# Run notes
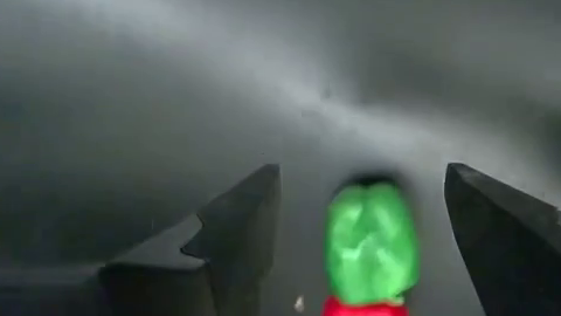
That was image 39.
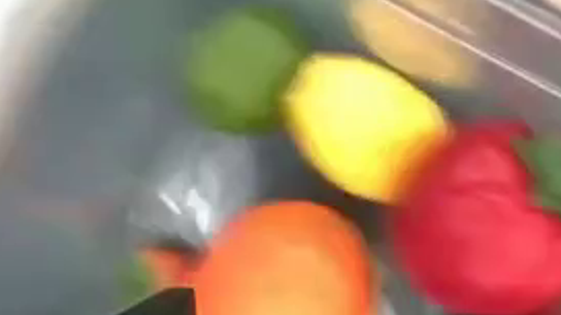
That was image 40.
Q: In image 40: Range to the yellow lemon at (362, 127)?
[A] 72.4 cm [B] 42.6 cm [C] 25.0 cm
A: C
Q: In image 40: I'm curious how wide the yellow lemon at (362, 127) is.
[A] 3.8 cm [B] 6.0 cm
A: B
